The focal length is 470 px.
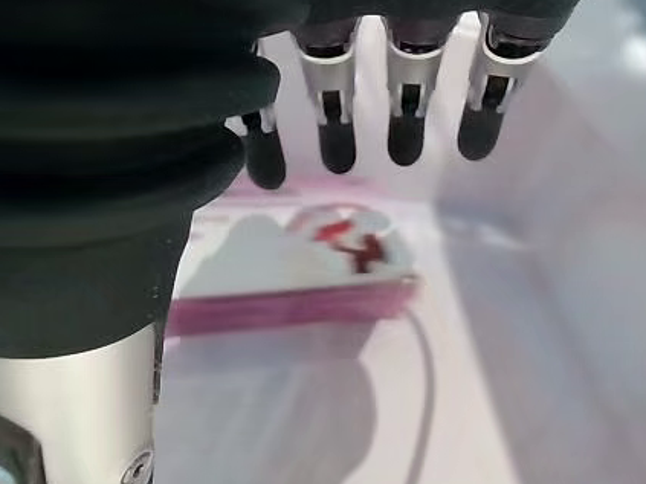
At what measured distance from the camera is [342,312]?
212 millimetres

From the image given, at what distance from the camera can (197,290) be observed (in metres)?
0.203

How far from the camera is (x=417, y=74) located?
4.49 inches

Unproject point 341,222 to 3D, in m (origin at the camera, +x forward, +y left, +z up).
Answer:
(0.238, -0.010, 0.010)

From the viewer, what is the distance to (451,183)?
0.848 ft

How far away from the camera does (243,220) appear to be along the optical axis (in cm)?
23.4

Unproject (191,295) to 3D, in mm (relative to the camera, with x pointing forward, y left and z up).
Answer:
(201, 54, -22)

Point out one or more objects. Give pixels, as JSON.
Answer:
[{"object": "pink box", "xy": [300, 271]}]

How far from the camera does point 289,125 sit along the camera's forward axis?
26.0 centimetres

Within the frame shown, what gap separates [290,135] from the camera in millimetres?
262

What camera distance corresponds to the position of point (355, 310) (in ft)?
0.697
